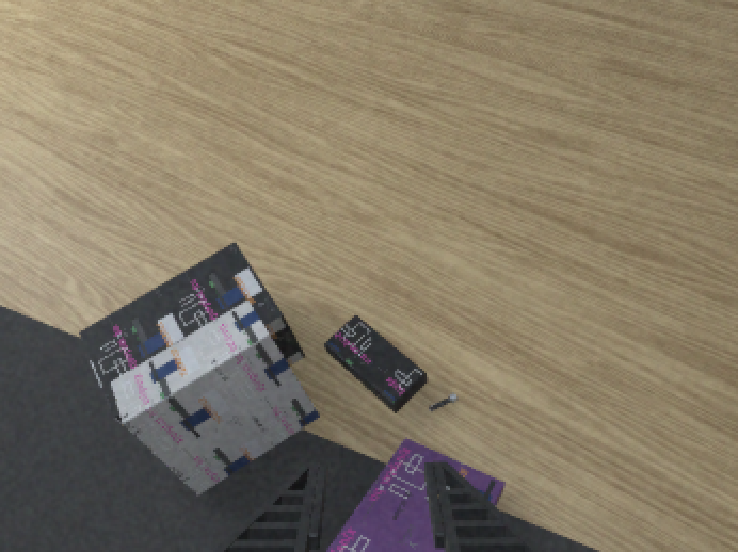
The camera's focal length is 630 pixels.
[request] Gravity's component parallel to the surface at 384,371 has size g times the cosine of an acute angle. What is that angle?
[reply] ~90 degrees.
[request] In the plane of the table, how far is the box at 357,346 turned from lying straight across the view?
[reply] ~46 degrees.
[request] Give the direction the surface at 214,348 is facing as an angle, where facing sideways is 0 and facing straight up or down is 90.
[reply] ~76 degrees.
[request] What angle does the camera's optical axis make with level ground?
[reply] ~55 degrees.
